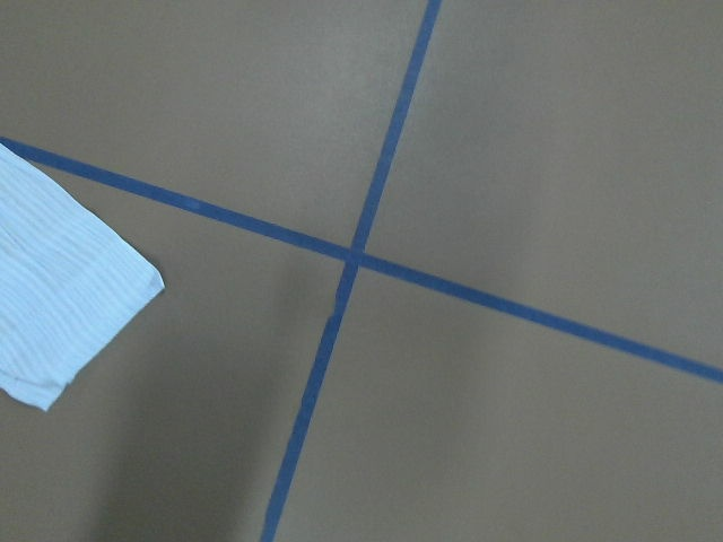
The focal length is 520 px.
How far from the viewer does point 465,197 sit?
1.280 ft

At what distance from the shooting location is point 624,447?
369 millimetres

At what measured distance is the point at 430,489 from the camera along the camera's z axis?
13.85 inches

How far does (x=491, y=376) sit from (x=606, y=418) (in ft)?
0.287

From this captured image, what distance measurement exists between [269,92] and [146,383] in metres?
0.226

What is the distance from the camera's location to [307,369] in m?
0.358

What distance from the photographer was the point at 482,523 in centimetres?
35.1

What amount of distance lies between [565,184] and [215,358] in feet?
0.943

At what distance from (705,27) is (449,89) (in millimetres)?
231

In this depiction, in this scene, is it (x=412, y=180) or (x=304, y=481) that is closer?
(x=304, y=481)

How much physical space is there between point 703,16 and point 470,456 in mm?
410

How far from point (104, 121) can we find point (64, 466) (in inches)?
9.32

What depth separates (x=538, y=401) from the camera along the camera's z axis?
0.369 metres

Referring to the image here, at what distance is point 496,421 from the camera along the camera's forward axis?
0.363 metres

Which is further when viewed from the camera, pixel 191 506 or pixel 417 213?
pixel 417 213

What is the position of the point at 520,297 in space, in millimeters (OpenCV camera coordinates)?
(115, 21, 381)

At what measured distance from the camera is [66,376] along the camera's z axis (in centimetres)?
34.1

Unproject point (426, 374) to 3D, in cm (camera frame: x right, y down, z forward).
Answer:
(4.4, 7.3, 36.4)

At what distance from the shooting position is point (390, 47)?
40.6 centimetres

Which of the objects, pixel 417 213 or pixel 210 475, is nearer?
pixel 210 475

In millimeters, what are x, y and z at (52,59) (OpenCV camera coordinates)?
(-226, -153, 380)
